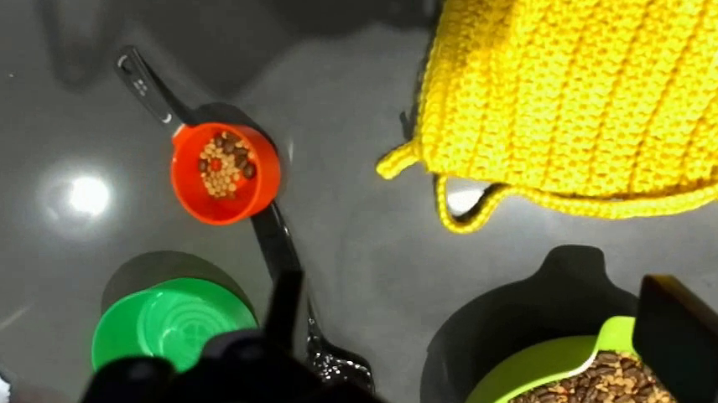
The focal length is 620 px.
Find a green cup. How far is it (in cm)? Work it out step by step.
Pixel: (161, 324)
Edge pixels: (91, 356), (242, 301)
Apparent span = sqrt((242 - 91)^2 + (356 - 301)^2) = 161 px
Actual span ≈ 11.1 cm
Distance = focal length * actual span / apparent span = 620 * 11.1 / 161 = 42.7 cm
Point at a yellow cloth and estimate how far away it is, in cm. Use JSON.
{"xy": [660, 77], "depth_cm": 34.6}
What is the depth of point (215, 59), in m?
0.394
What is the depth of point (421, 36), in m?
0.375
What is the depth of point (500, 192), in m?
0.389
